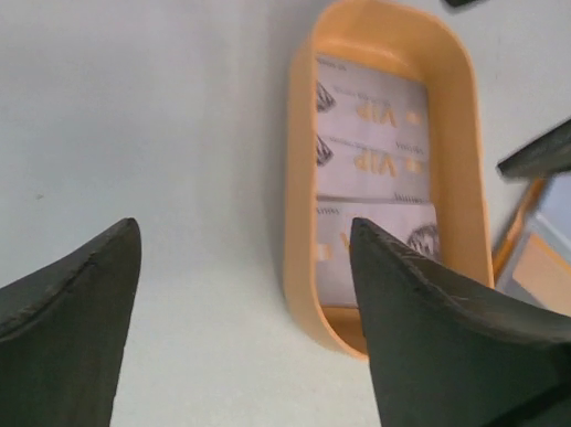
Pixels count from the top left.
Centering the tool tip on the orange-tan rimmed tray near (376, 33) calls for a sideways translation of 0.08 m right.
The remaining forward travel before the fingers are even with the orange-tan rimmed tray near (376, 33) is 0.17 m.
